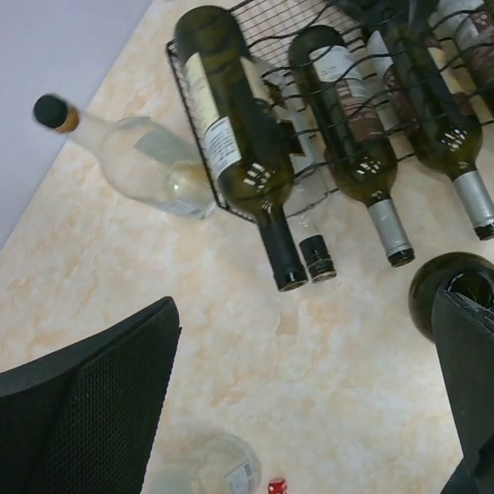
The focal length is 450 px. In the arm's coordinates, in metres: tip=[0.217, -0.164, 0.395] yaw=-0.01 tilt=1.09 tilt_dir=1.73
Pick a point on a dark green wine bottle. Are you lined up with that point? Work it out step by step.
Dark green wine bottle: at (459, 273)
Going straight down, the gripper lands at: (411, 326)
Error right in the picture ≈ 0.052 m
Error up in the picture ≈ 0.033 m
Picture right, in the arm's axes = (cos(yaw), sin(yaw)) = (cos(-0.01), sin(-0.01)) = (1.000, -0.010)
Picture up, in the arm's axes = (-sin(yaw), cos(yaw)) = (0.010, 1.000)
Move = error right × picture right + error up × picture up = 0.052 × (1.000, -0.010) + 0.033 × (0.010, 1.000) = (0.052, 0.032) m
Target = tip + move = (0.217, -0.164) + (0.052, 0.032) = (0.269, -0.132) m
Distance to move = √(0.052² + 0.032²) = 0.061 m
Lined up (within 0.02 m)? 0.061 ≥ 0.02, so no
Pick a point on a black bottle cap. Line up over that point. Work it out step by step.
Black bottle cap: at (314, 249)
Going straight down, the gripper lands at: (411, 326)
Error right in the picture ≈ -0.094 m
Error up in the picture ≈ 0.081 m
Picture right, in the arm's axes = (cos(yaw), sin(yaw)) = (cos(-0.01), sin(-0.01)) = (1.000, -0.010)
Picture up, in the arm's axes = (-sin(yaw), cos(yaw)) = (0.010, 1.000)
Move = error right × picture right + error up × picture up = -0.094 × (1.000, -0.010) + 0.081 × (0.010, 1.000) = (-0.093, 0.082) m
Target = tip + move = (0.217, -0.164) + (-0.093, 0.082) = (0.124, -0.082) m
Distance to move = √((-0.093)² + 0.082²) = 0.124 m
Lined up before moving (within 0.02 m)? 0.124 ≥ 0.02, so no
